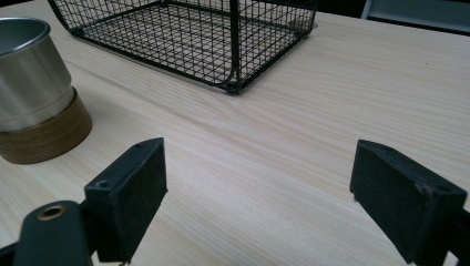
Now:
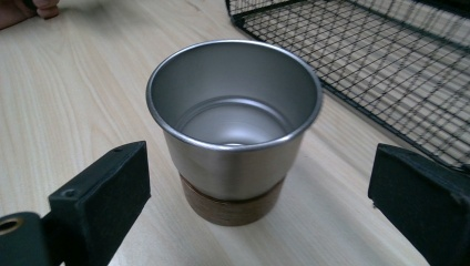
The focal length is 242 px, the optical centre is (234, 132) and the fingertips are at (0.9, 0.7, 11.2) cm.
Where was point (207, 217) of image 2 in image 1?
[16, 160]
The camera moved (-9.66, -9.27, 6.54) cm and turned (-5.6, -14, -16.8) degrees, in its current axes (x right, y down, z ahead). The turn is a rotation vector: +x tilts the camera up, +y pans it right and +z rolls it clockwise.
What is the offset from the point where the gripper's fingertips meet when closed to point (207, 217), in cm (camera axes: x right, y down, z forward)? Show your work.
In image 1: (16, 160)
Lens distortion: small
Corrected for the turn = (16, 160) rotated by (5.6, 14, 16.8) degrees = (108, 87)
Disparity in y = 87 - 217 = -130 px
Pixels from centre = 87 - 132 = -45 px
Depth = (focal length * move down - pixels from centre * move ahead) / disparity = (242 * (-9.27) - (-45) * 6.54) / (-130) = (-2243.34 - (-294.3)) / (-130) = -1949.04 / (-130) = 15.0 cm
Right of the camera = (x - centre x) * depth / focal length = (207 - 234) * 15.0 / 242 = -1.7 cm
Down from the camera = (y - centre y) * depth / focal length = (217 - 132) * 15.0 / 242 = 5.3 cm
Offset = (right, down, depth) - fingertips = (-1.7, 5.3, 15.0) - (0.9, 0.7, 11.2) = (-2.6, 4.6, 3.8) cm
Between the fingers? no
